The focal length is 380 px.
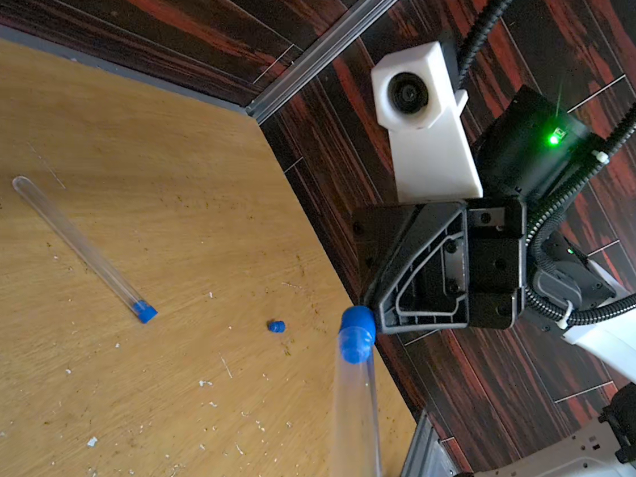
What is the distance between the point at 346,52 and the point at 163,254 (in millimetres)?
537

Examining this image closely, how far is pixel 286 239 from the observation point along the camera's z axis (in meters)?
0.719

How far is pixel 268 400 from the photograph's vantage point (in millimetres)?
476

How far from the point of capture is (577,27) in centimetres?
62.4

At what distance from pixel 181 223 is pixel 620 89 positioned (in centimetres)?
70.0

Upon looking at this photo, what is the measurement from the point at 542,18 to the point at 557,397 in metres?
0.643

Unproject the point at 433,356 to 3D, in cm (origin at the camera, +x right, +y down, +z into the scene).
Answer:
(25.3, 24.3, 79.2)

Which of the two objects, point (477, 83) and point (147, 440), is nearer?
point (147, 440)

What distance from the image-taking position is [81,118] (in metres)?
0.476

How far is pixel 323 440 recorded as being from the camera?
0.521 meters

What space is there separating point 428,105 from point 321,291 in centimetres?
57.2

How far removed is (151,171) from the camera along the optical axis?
52.2 centimetres

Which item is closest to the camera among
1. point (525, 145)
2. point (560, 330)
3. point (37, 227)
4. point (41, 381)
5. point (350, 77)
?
point (525, 145)

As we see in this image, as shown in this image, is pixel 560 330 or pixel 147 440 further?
pixel 147 440

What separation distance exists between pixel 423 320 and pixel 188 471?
0.291 meters

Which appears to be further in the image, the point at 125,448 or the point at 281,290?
the point at 281,290

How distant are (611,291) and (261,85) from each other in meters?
0.718

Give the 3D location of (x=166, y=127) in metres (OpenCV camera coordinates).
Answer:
(-0.215, -0.145, 0.595)

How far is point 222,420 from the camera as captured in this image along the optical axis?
1.333ft

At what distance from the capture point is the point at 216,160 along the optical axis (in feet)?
2.150

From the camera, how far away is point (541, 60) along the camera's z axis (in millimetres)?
649

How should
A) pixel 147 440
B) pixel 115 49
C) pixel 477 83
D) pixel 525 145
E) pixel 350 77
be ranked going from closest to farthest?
pixel 525 145 < pixel 147 440 < pixel 115 49 < pixel 477 83 < pixel 350 77

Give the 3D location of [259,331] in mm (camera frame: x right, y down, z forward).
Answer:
(-79, 125, 532)
